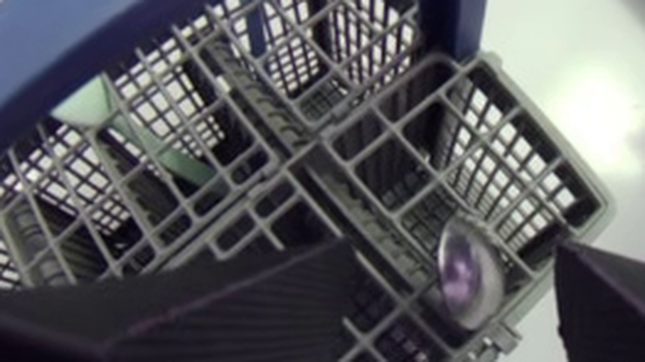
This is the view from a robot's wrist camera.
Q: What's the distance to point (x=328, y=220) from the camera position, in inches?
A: About 6.2 in
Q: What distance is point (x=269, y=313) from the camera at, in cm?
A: About 8.0 cm
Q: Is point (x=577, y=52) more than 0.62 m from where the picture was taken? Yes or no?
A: No
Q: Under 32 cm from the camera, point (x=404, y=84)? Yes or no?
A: Yes
